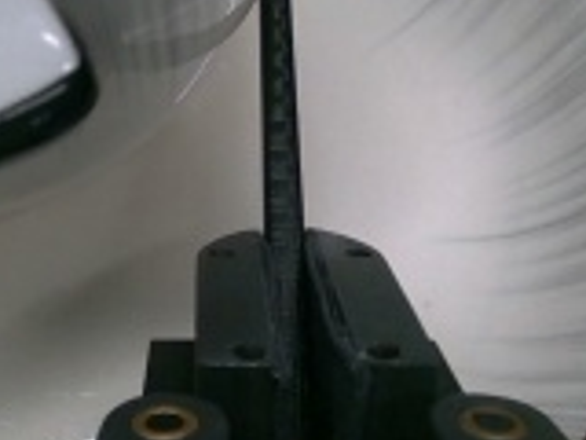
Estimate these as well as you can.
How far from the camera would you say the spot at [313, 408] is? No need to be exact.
It's about 9 cm away.
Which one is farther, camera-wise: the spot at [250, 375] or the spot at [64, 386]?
It's the spot at [64, 386].
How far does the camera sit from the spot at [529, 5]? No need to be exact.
It's roughly 14 cm from the lens.
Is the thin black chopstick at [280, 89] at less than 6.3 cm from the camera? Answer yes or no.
No.
